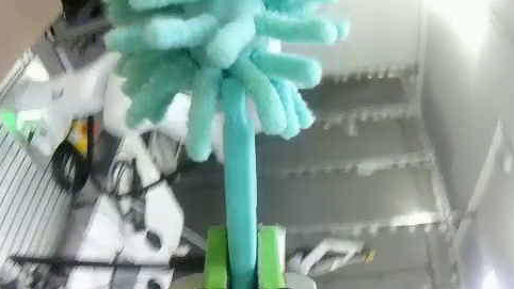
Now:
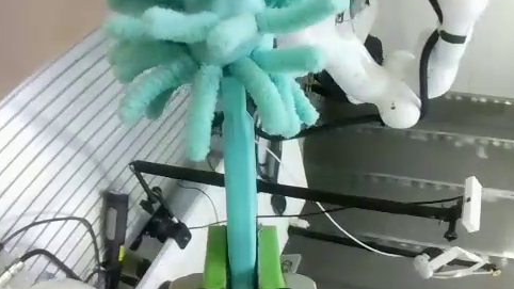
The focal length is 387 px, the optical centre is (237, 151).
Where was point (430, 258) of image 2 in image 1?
[302, 258]
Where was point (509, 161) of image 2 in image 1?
[380, 133]
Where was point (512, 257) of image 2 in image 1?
[400, 224]
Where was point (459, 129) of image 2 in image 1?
[326, 112]
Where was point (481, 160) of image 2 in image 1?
[352, 138]
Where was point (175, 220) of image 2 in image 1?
out of view
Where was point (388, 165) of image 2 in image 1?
[263, 162]
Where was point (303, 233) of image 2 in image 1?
[185, 258]
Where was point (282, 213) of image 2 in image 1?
[159, 250]
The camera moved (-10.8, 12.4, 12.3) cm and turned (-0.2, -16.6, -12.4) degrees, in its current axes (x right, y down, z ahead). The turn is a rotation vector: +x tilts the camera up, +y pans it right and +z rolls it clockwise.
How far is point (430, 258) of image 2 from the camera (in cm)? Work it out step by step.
Match in image 1: (302, 258)
Lens distortion: too large to triangulate
Depth by eye ≈ 117.1 cm
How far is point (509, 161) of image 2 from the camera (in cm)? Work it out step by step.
Match in image 1: (380, 133)
Lens distortion: too large to triangulate
Depth by eye ≈ 272.2 cm
